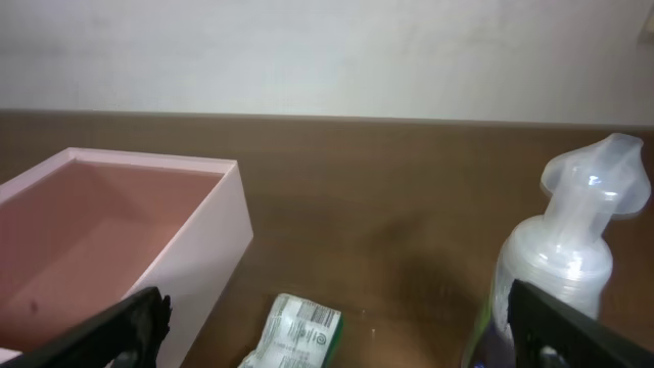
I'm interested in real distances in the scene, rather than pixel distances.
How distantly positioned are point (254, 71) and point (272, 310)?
469 mm

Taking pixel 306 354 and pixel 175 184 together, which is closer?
pixel 306 354

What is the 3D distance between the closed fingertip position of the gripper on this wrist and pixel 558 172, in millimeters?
121

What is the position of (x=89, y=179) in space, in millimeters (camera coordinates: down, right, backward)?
(-4, -255, -357)

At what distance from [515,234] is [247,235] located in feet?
0.827

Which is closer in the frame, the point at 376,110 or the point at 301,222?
the point at 301,222

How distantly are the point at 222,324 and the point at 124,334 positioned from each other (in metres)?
0.219

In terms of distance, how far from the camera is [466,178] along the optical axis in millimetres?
436

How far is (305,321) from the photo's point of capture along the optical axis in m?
0.239

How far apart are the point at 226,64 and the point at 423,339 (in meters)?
0.547

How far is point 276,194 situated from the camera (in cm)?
42.4

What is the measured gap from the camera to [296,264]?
323 millimetres

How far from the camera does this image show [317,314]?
0.243 meters

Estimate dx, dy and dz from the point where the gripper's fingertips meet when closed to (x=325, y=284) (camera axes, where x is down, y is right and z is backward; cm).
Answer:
(5.7, 0.1, -20.7)

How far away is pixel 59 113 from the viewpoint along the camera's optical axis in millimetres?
703

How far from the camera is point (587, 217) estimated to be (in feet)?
0.451

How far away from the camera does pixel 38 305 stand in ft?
0.961

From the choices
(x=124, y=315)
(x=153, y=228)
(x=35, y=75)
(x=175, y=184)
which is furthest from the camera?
(x=35, y=75)

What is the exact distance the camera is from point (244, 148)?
532 millimetres

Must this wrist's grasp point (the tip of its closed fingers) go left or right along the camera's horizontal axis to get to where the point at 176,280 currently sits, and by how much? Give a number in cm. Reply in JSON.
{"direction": "left", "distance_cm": 10.2}

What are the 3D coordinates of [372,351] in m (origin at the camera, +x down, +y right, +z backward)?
(0.126, 0.036, -0.247)

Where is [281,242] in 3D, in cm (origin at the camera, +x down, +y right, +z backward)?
(6.3, -4.5, -34.9)

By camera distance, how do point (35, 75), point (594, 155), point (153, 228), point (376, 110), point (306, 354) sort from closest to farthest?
point (594, 155) → point (306, 354) → point (153, 228) → point (376, 110) → point (35, 75)

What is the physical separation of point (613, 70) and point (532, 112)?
0.117m

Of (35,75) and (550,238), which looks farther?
(35,75)

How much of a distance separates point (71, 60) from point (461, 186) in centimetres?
75.5

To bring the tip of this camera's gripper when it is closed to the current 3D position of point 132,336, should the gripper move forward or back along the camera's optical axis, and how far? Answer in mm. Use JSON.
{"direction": "back", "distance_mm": 19}
